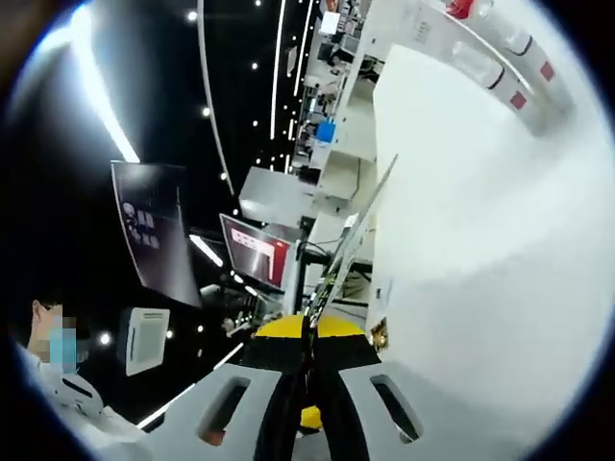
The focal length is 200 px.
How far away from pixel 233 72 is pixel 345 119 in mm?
2377

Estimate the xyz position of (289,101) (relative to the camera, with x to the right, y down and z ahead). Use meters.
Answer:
(-0.595, -3.773, 5.268)

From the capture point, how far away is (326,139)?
2.909 m

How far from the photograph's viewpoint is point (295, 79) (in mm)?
4894

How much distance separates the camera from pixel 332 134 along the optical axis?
9.368ft

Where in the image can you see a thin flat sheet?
(352, 239)

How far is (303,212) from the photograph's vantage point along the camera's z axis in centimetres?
474.5

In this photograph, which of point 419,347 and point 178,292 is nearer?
point 419,347

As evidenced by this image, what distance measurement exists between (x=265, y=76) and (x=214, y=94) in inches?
77.07

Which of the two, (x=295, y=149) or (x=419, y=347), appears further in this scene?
(x=295, y=149)

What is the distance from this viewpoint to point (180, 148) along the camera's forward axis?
2.330 m

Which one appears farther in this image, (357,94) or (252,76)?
(252,76)

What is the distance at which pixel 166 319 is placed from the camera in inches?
84.87

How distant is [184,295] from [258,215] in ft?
14.662

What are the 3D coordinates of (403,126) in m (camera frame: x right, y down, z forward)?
(0.241, -0.259, 0.439)

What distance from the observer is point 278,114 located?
17.430 feet

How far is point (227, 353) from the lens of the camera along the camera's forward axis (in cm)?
411.4

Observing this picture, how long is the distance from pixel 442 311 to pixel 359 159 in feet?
13.134
